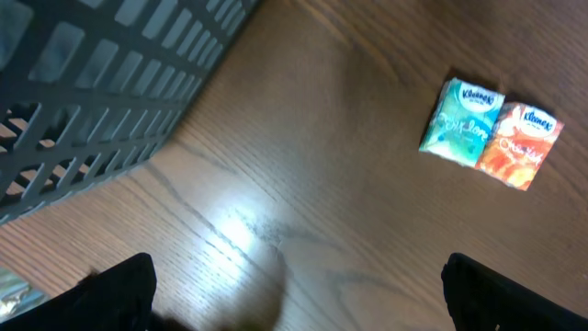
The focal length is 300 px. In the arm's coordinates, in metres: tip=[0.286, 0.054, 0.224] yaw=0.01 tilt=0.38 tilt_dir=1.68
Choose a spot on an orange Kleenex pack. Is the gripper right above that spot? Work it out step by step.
Orange Kleenex pack: pixel (527, 129)
Where the gripper would land: (303, 180)
Offset right in the picture ≈ 0.211 m
Offset up in the picture ≈ 0.057 m
Picture right, in the arm's axes = (cos(yaw), sin(yaw)) = (cos(0.01), sin(0.01)) = (1.000, 0.010)
Picture up, in the arm's axes = (-sin(yaw), cos(yaw)) = (-0.010, 1.000)
Move = offset right × picture right + offset up × picture up = 0.211 × (1.000, 0.010) + 0.057 × (-0.010, 1.000) = (0.210, 0.059) m
New position = tip + move = (0.286, 0.054) + (0.210, 0.059) = (0.496, 0.113) m
Length of the move = √(0.210² + 0.059²) = 0.218 m
Lined up (within 0.02 m)? 0.218 ≥ 0.02, so no
